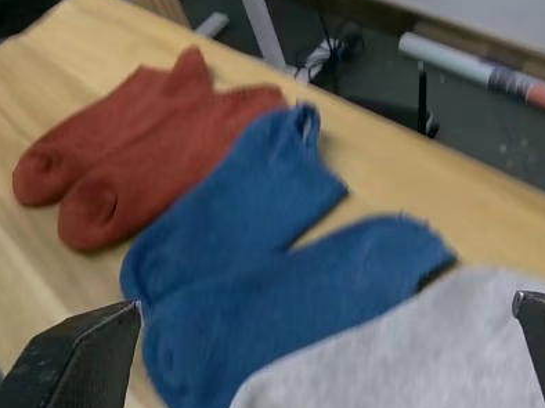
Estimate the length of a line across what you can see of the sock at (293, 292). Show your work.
Real size ≈ 16.8 cm
Edge pixels: (153, 385), (408, 218)
Size in pixels = √((408 − 153)² + (385 − 218)²) = 305 px
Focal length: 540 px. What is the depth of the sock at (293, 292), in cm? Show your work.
Distance = focal length × real size / size in pixels = 540 × 16.8 / 305 = 29.7 cm
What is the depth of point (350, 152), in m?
0.360
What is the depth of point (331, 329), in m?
0.285
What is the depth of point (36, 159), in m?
0.431
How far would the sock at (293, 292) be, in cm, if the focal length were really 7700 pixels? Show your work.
Distance = focal length × real size / size in pixels = 7700 × 16.8 / 305 = 424.1 cm
